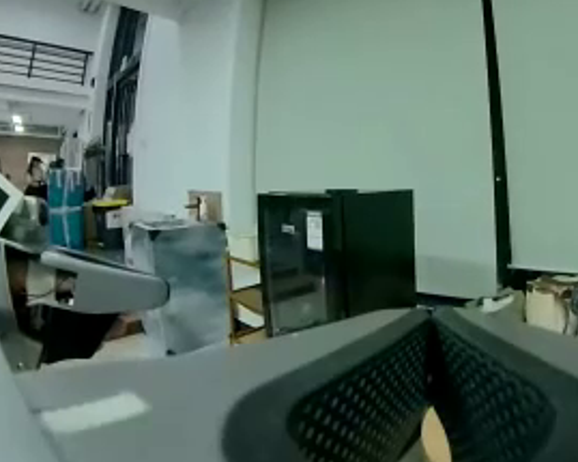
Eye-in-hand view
camera-to-point (x=203, y=164) distance: 2.47 metres
real distance point (x=170, y=104) to point (x=271, y=56): 1.14 metres
camera-to-point (x=170, y=104) distance: 2.86 metres
extra depth of point (x=306, y=39) over point (x=349, y=237): 1.01 metres
point (x=233, y=24) camera depth: 2.10 metres
point-to-point distance point (x=269, y=153)–point (x=306, y=39): 0.80 metres
distance from camera to point (x=269, y=153): 2.27 metres
